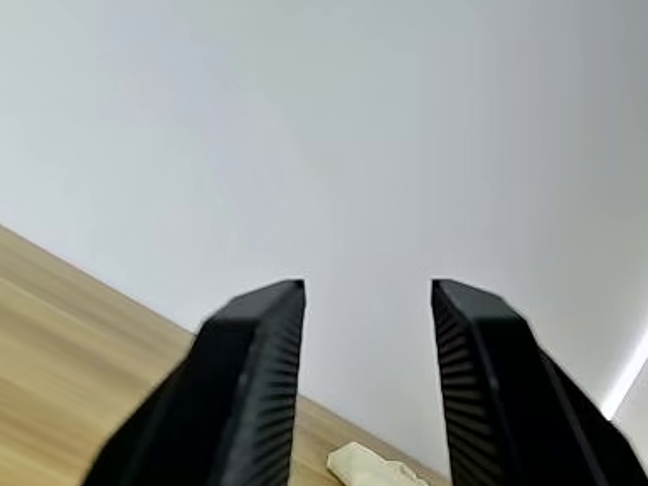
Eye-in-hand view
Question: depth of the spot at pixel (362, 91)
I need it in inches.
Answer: Looks like 26.4 in.

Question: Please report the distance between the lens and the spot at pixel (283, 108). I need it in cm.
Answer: Depth: 65.5 cm.

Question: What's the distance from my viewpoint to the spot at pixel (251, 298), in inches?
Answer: That's 3.2 in.

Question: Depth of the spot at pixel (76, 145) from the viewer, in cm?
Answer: The camera is 61.5 cm from the spot at pixel (76, 145).

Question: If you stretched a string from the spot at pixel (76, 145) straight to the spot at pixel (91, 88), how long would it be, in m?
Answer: Estimated: 0.069 m.

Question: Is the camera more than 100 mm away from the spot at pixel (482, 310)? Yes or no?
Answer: No.

